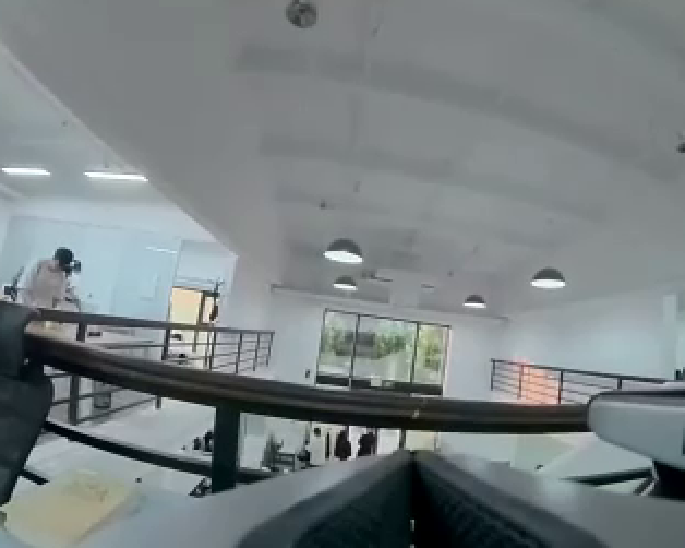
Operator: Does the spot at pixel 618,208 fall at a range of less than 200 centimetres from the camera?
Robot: No.
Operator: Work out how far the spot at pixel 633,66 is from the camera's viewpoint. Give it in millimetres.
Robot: It's roughly 1887 millimetres from the lens.
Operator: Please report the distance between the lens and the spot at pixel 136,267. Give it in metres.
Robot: It's roughly 5.048 metres from the lens.
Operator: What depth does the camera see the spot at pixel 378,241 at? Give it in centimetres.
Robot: 666.1 centimetres or so.
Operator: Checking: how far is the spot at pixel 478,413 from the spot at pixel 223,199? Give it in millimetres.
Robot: Approximately 3923 millimetres.
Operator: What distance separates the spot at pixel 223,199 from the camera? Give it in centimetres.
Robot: Around 397.9 centimetres.
